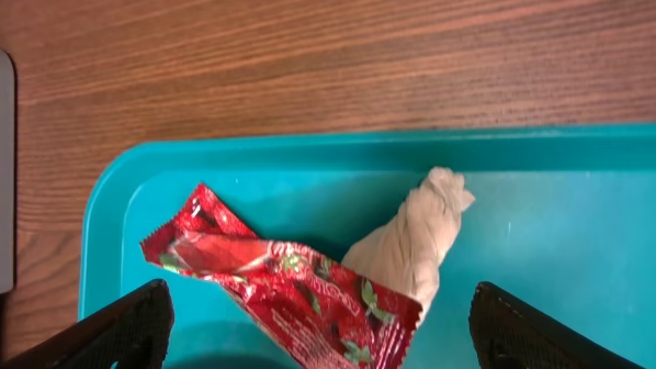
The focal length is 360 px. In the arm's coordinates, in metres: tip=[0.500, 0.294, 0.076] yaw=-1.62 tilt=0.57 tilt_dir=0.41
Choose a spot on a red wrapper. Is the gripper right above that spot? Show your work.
Red wrapper: at (336, 319)
Where the gripper would land: (345, 273)
Error right in the image: about -0.005 m
Error up in the image: about -0.019 m
Image right, in the arm's axes = (cos(yaw), sin(yaw)) = (cos(-1.62), sin(-1.62)) = (-0.049, -0.999)
Image up, in the arm's axes = (-sin(yaw), cos(yaw)) = (0.999, -0.049)
Move = error right * image right + error up * image up = -0.005 * (-0.049, -0.999) + (-0.019) * (0.999, -0.049) = (-0.019, 0.006) m
Target = tip + move = (0.500, 0.294) + (-0.019, 0.006) = (0.481, 0.300) m
Length of the move = sqrt((-0.019)^2 + 0.006^2) = 0.01992 m
Lined up (within 0.02 m)? 0.01992 < 0.02, so yes
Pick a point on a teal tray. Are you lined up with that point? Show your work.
Teal tray: at (565, 238)
Where the gripper would land: (345, 273)
Error right in the image: about 0.085 m
Error up in the image: about 0.010 m
Image right, in the arm's axes = (cos(yaw), sin(yaw)) = (cos(-1.62), sin(-1.62)) = (-0.049, -0.999)
Image up, in the arm's axes = (-sin(yaw), cos(yaw)) = (0.999, -0.049)
Move = error right * image right + error up * image up = 0.085 * (-0.049, -0.999) + 0.010 * (0.999, -0.049) = (0.006, -0.085) m
Target = tip + move = (0.500, 0.294) + (0.006, -0.085) = (0.506, 0.209) m
Length of the move = sqrt(0.006^2 + (-0.085)^2) = 0.085 m
Lined up (within 0.02 m)? 0.085 >= 0.02, so no
